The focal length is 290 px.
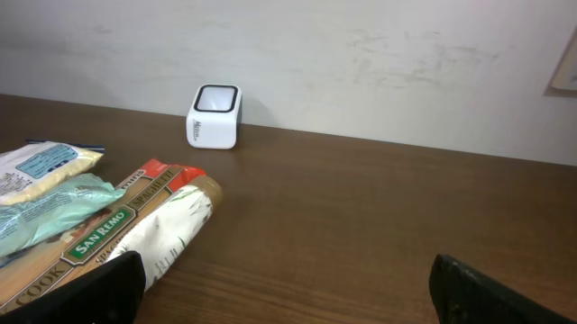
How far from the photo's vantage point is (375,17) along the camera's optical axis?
513 millimetres

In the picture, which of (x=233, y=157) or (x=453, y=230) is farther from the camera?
(x=233, y=157)

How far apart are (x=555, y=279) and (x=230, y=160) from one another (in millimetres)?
457

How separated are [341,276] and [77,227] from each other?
10.81 inches

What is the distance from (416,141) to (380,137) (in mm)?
73

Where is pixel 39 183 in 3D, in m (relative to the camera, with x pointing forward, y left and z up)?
(0.346, 0.295, -0.027)

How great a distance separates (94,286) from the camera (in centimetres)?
7.1

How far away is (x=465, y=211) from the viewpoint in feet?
1.365

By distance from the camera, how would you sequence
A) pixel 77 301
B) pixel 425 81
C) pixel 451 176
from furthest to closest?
1. pixel 425 81
2. pixel 451 176
3. pixel 77 301

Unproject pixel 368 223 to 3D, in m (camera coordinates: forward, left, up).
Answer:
(0.381, -0.108, -0.082)

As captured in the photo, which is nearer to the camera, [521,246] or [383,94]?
[521,246]

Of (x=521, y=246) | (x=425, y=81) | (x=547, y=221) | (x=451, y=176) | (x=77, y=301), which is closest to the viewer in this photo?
(x=77, y=301)

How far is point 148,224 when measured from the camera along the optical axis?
27.7 cm

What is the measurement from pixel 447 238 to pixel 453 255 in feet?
0.089

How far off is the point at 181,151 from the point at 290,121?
236mm

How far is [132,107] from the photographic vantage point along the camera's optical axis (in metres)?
0.699

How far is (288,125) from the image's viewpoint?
64.2cm

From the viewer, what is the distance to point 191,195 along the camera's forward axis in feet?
1.085

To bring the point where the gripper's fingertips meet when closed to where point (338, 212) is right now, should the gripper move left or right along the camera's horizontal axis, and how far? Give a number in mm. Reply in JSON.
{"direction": "right", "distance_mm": 72}

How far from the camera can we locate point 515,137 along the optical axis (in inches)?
22.11

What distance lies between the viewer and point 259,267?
0.309m

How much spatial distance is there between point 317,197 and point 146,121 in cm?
44.2

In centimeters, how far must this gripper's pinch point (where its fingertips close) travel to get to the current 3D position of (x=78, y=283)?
5.6

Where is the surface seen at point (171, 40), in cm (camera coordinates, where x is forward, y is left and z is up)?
(60.5, 23.8, 25.0)

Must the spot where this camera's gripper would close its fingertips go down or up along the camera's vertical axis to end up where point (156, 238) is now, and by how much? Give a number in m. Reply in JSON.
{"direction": "down", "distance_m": 0.040}

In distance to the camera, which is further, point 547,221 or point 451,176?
point 451,176

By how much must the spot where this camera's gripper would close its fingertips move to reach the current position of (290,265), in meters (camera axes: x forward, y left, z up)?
(0.220, -0.005, -0.078)
